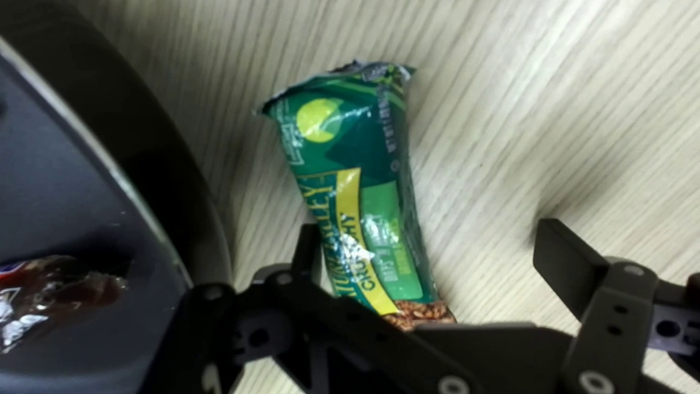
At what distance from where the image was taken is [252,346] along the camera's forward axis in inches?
4.57

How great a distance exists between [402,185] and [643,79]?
0.289ft

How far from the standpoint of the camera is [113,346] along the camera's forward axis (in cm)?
20.8

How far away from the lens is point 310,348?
0.323 ft

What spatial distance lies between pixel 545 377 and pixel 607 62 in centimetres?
10.6

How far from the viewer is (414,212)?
15.5cm

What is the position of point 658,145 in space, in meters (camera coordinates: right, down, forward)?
(0.110, -0.019, 0.145)

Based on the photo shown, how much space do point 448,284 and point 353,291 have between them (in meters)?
0.054

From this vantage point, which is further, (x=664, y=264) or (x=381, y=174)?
(x=664, y=264)

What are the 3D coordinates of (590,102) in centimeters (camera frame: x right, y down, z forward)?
(8.3, -3.3, 14.0)

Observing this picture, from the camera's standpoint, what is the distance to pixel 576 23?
129mm

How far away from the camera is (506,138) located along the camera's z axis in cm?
14.9

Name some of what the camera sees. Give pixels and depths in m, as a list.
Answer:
- green-wrapped snack bar (355, 192): 0.134 m

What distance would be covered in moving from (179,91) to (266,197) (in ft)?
0.176

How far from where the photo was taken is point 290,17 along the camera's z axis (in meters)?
0.136

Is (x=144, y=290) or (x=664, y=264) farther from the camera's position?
(x=144, y=290)

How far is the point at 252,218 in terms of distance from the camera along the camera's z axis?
0.179 meters

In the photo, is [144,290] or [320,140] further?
[144,290]
